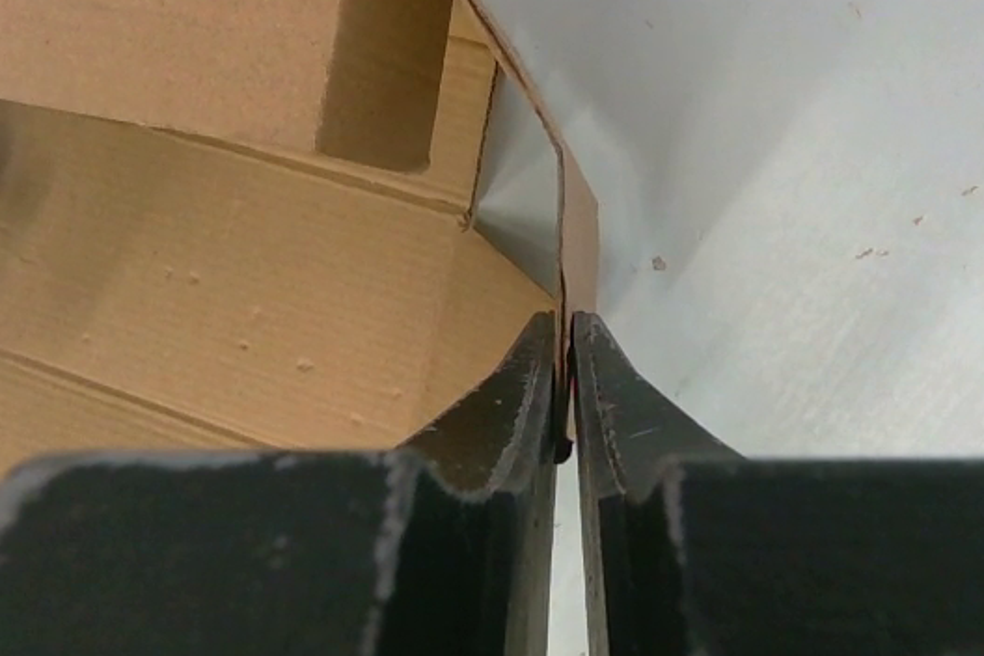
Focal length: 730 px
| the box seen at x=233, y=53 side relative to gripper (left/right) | left |
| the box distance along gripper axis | 1.3 cm |
